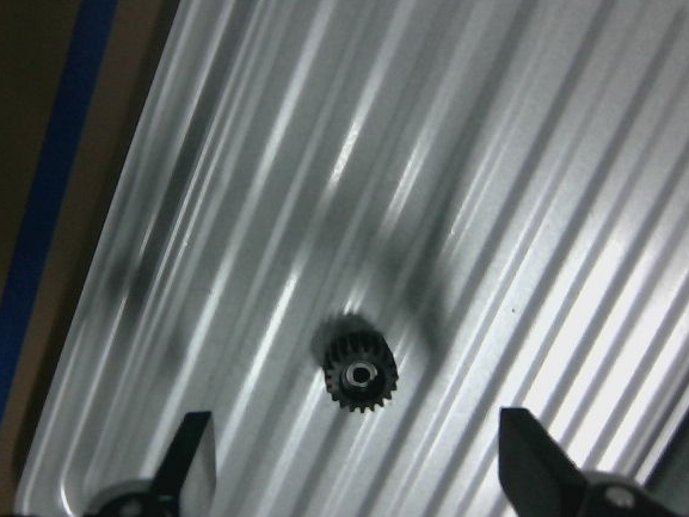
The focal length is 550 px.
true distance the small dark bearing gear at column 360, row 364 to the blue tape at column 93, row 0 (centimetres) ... 12.8
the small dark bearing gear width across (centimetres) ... 2.1
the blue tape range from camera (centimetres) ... 15.4
